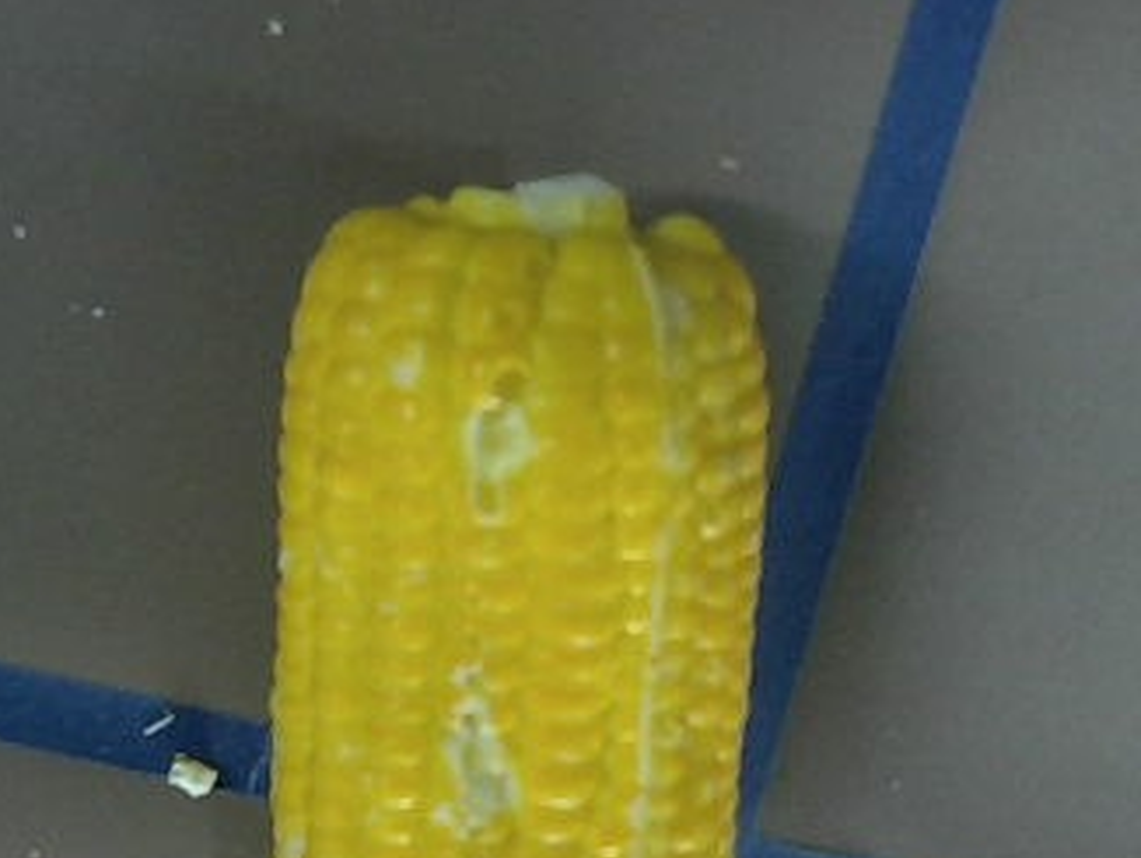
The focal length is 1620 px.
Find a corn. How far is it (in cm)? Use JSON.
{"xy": [523, 379], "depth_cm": 15.2}
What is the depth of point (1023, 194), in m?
0.198
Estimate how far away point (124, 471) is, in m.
0.200
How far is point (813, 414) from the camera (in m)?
0.201
